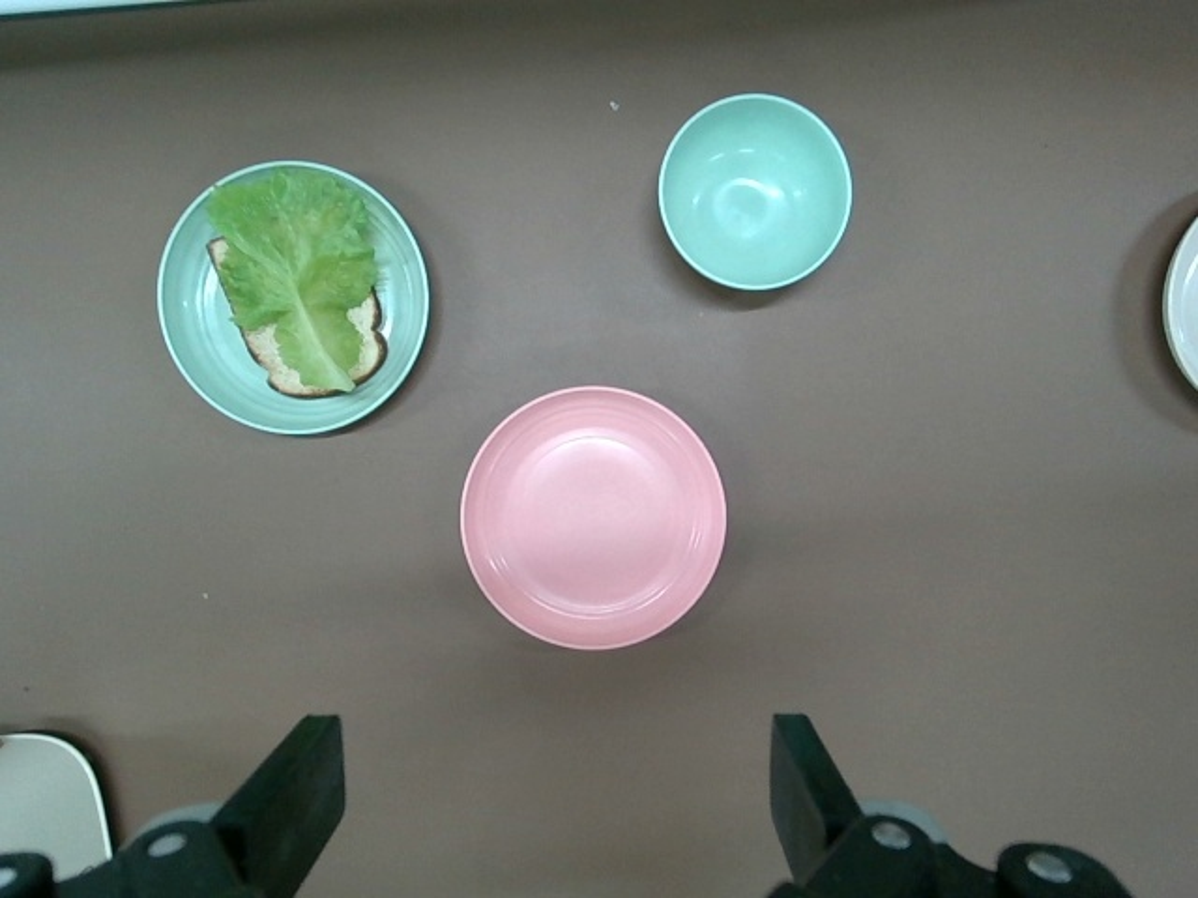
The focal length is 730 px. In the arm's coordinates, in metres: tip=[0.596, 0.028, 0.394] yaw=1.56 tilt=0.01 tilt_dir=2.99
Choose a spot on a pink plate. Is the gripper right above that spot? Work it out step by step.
Pink plate: at (592, 496)
Spot straight below the gripper: (592, 494)
Gap right in the image ≈ 0.000 m
Gap up in the image ≈ -0.001 m
Image right, in the arm's axes = (cos(yaw), sin(yaw)) = (cos(1.56), sin(1.56)) = (0.011, 1.000)
Image up, in the arm's axes = (-sin(yaw), cos(yaw)) = (-1.000, 0.011)
Move = gap right × image right + gap up × image up = 0.000 × (0.011, 1.000) + (-0.001) × (-1.000, 0.011) = (0.001, 0.000) m
Target = tip + move = (0.596, 0.028) + (0.001, 0.000) = (0.597, 0.028) m
Length of the move = √(0.001² + 0.000²) = 0.001 m
Lined up (within 0.02 m)? 0.001 < 0.02, so yes
